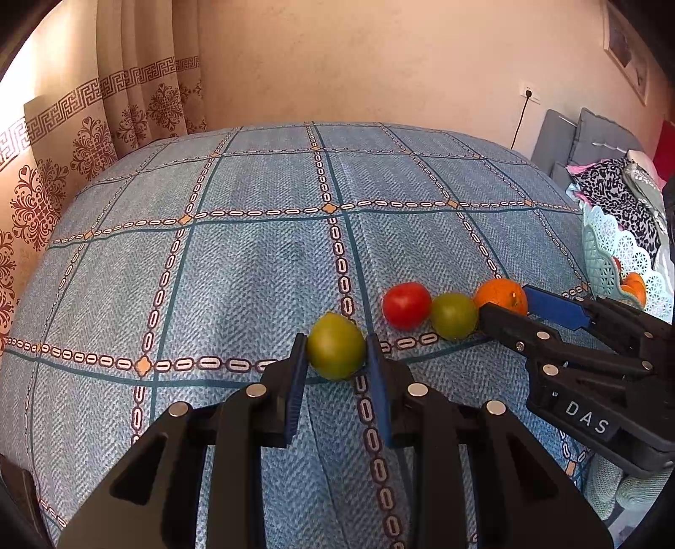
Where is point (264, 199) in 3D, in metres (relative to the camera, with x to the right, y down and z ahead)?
(-0.063, -0.070, 0.222)

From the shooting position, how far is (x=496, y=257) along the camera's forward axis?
0.640ft

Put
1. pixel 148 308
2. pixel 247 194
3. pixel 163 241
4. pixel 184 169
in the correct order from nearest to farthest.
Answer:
pixel 148 308 → pixel 163 241 → pixel 247 194 → pixel 184 169

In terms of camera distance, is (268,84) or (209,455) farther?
(268,84)

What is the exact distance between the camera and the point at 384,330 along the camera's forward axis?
149mm

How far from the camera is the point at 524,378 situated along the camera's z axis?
0.415ft

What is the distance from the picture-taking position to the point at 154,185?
0.753 feet

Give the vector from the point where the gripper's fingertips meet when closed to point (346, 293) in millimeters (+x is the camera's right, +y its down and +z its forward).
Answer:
(8, -25, 34)

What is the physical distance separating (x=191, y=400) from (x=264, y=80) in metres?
1.081

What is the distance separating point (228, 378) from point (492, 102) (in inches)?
56.62

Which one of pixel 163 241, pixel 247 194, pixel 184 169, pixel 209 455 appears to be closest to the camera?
pixel 209 455

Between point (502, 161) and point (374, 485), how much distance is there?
1.529ft

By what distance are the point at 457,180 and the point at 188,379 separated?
326 millimetres

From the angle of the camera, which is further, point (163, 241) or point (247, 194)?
point (247, 194)

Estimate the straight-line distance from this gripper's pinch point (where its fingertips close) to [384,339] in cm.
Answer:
3.2

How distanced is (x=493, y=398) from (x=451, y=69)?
1243mm

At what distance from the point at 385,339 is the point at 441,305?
0.037m

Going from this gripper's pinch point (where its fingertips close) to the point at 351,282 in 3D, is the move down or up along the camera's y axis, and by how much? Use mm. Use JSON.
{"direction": "up", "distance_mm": 32}

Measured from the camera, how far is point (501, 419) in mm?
58

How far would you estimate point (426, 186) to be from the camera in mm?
254

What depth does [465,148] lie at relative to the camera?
0.358 meters

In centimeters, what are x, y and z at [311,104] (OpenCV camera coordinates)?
(-9.4, -69.7, 88.4)

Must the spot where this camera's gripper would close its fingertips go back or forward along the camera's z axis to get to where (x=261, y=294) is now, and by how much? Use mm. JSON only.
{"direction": "forward", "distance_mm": 26}

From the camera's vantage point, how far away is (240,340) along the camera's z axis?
135 millimetres

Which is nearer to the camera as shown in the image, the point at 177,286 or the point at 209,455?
the point at 209,455

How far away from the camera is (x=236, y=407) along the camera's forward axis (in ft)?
0.231

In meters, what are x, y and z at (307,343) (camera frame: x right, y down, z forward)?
(-0.012, 0.031, 0.117)
